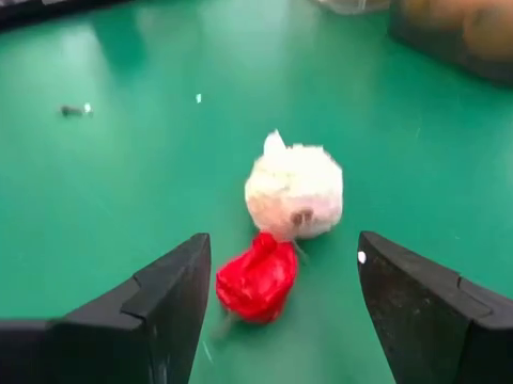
(1) If you swept your eyes down from the top edge of the picture, which of the garlic bulb or the chili at (258,280) would you come to first?
a. the chili b. the garlic bulb
Solution: b
(2) A scanner reads this picture one horizontal line at a time, beginning with the bottom line. Which of the chili at (258,280) or the garlic bulb does it reach first?
a. the chili b. the garlic bulb
Solution: a
